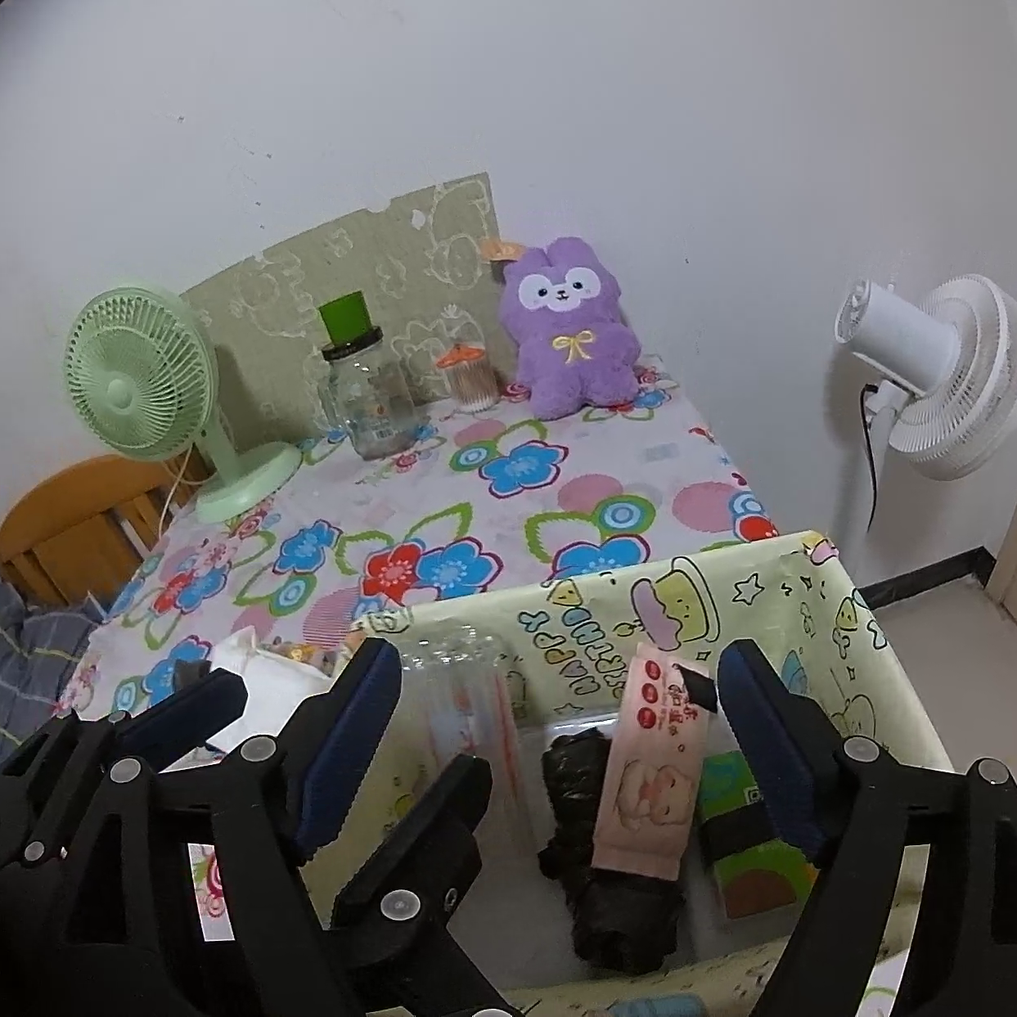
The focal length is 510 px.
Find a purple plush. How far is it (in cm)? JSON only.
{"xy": [560, 309], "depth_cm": 50.5}
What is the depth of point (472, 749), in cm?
17.4
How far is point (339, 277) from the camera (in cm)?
55.8
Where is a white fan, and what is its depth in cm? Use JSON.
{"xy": [955, 361], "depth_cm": 45.1}
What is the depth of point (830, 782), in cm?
6.4
